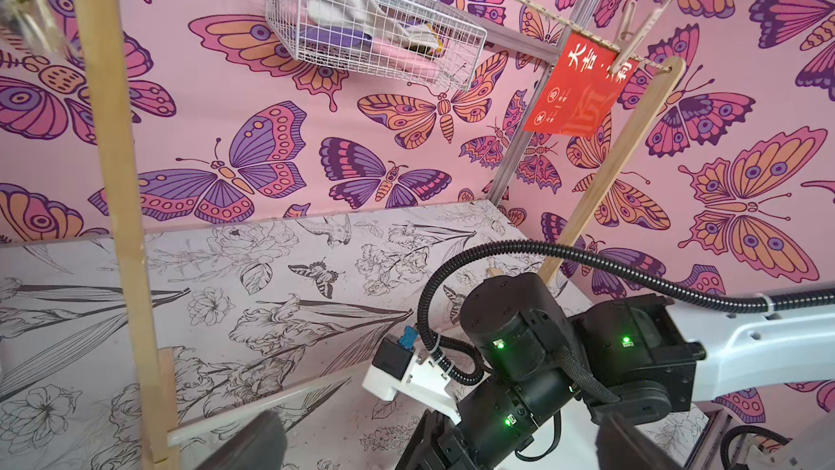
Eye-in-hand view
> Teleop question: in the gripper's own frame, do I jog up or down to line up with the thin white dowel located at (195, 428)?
Down
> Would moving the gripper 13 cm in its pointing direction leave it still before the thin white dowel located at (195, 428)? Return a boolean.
True
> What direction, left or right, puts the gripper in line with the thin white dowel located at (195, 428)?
Left
